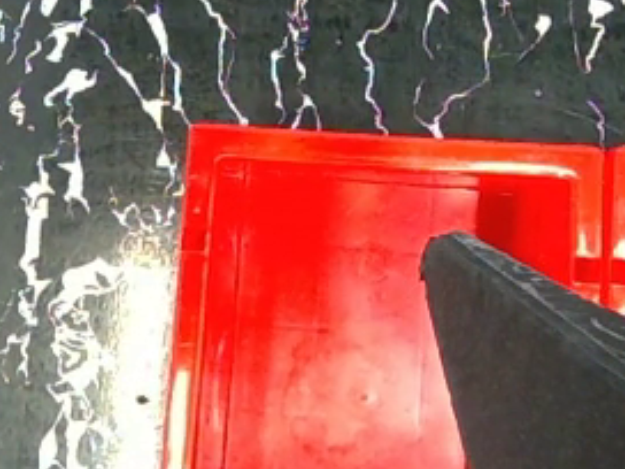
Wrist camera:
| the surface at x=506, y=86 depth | 34.3 centimetres |
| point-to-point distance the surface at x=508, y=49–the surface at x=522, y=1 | 1.9 centimetres |
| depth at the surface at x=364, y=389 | 34.4 centimetres |
